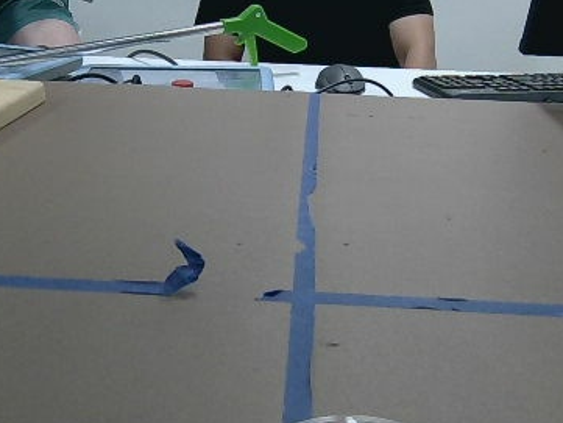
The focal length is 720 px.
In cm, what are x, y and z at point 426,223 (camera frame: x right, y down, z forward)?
(8.1, 0.7, 40.4)

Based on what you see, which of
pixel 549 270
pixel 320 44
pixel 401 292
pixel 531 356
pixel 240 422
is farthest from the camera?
pixel 320 44

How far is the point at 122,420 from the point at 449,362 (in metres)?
0.124

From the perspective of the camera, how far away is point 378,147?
1.758ft

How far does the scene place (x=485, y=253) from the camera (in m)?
0.372

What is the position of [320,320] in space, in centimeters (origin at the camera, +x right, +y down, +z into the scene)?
(1.6, 4.6, 30.3)

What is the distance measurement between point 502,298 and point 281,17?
1.321m

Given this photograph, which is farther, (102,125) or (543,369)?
(102,125)

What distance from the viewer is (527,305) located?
32.3 cm

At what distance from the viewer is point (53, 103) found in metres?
0.614

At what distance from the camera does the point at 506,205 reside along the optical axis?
0.437 meters

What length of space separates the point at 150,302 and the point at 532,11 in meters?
0.561

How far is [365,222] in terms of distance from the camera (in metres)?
0.403

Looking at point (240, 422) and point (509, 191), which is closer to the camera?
point (240, 422)

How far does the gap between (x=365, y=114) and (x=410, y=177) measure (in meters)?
0.159

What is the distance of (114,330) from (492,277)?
0.178 m

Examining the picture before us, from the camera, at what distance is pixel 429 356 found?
0.281 m

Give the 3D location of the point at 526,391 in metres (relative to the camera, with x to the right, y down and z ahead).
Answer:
(0.089, 0.065, 0.263)

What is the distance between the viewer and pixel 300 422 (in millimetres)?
243

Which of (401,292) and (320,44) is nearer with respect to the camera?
(401,292)

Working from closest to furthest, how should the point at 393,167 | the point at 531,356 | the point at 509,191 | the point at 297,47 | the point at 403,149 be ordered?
1. the point at 531,356
2. the point at 509,191
3. the point at 393,167
4. the point at 403,149
5. the point at 297,47

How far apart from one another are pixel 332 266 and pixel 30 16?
1.438 metres

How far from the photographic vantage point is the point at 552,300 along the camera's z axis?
328mm
